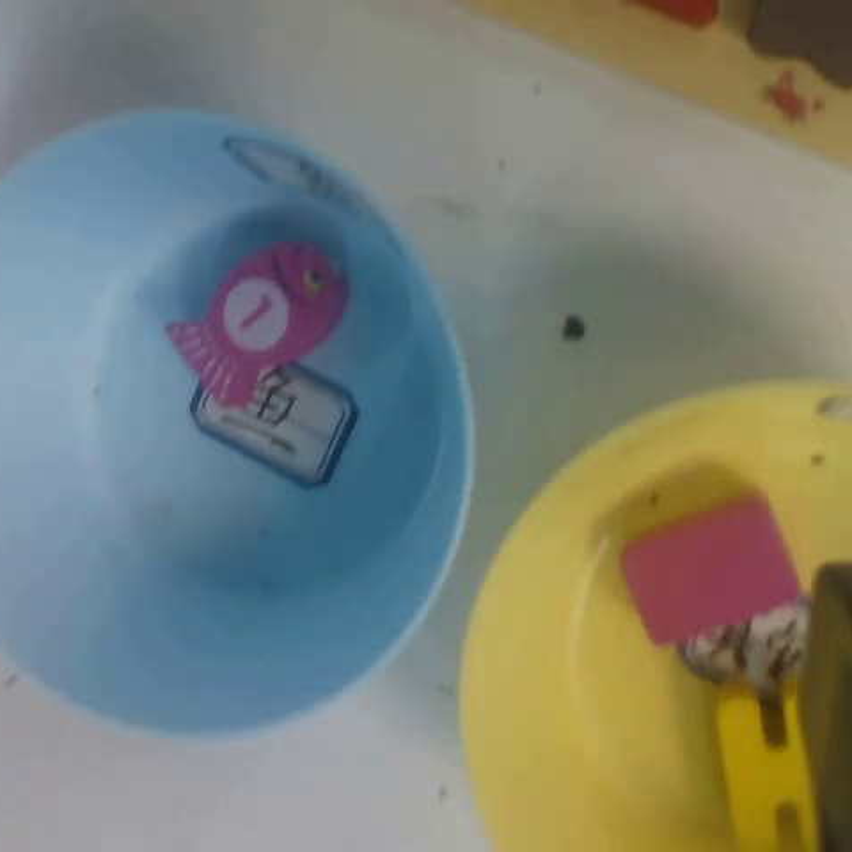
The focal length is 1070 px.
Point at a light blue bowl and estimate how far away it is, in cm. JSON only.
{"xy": [185, 426], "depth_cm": 25.9}
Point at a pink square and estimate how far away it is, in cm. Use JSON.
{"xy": [710, 565], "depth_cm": 22.9}
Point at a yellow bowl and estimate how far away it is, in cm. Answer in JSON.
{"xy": [558, 710], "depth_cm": 24.0}
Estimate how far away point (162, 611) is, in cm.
24.8
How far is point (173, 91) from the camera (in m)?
0.257
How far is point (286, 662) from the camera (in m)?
0.229
